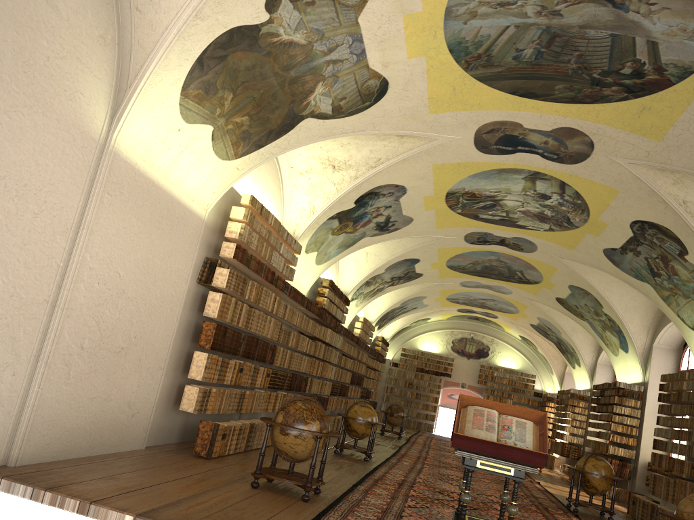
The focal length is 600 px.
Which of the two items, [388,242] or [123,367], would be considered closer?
[123,367]

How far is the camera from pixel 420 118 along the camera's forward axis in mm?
11912

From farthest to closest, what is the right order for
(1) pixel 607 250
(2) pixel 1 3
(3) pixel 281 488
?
(1) pixel 607 250 → (3) pixel 281 488 → (2) pixel 1 3

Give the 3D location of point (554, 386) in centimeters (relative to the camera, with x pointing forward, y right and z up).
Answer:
(3740, 1293, -716)

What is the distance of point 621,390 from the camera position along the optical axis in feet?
66.6

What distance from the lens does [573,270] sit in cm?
2020

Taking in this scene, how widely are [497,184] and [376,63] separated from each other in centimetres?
651

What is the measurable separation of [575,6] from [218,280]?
721 cm

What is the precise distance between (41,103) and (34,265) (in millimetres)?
1805

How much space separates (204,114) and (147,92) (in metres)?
1.27

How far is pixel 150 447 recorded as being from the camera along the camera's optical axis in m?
10.3

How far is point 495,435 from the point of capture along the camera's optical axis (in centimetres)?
816

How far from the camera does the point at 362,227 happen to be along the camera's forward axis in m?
17.4

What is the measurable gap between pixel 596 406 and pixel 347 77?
17.8 metres

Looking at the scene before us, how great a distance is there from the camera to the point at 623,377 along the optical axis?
2284cm

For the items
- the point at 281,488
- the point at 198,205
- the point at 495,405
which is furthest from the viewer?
the point at 198,205

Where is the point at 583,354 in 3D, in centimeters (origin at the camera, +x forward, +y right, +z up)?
(2820, 1108, -387)

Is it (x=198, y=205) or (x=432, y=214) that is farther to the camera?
(x=432, y=214)

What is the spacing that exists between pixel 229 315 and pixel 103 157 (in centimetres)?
423

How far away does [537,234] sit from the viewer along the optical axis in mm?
18470

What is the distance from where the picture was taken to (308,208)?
1492 centimetres

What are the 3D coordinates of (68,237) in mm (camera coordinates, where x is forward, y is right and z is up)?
(7370, -3412, 426)
